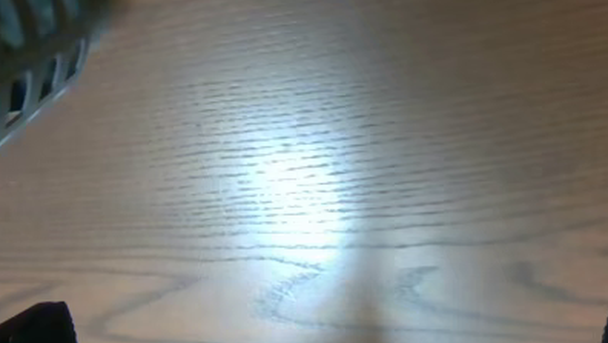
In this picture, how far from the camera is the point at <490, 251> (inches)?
11.9 inches.

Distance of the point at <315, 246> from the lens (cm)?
32.3 centimeters.

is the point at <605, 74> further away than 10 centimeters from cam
Yes.

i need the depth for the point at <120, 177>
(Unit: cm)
32.2 centimeters.

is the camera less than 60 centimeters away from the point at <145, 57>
Yes.

